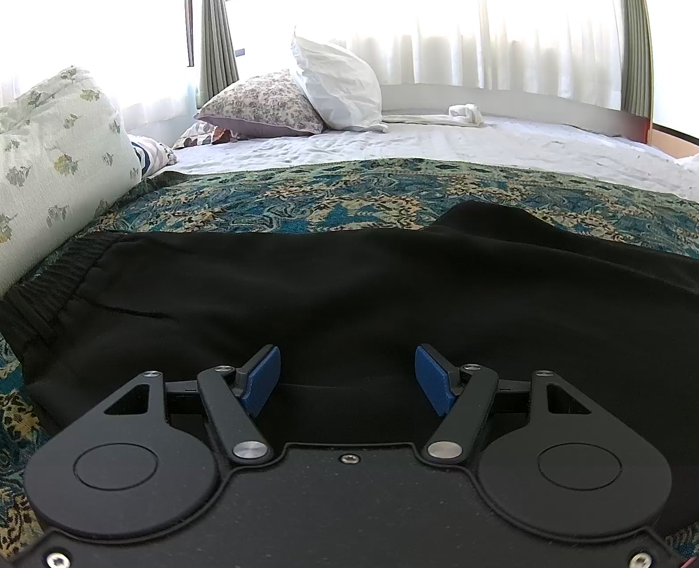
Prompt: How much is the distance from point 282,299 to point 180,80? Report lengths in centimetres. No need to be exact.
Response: ~169 cm

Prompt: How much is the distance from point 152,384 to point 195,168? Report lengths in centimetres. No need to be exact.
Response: ~72 cm

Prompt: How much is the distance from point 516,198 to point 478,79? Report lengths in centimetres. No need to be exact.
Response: ~130 cm

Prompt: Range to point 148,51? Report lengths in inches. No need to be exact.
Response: ~41 in

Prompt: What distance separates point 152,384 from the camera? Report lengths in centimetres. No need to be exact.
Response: ~8 cm

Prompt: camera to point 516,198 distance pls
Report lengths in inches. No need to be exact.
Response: ~14 in

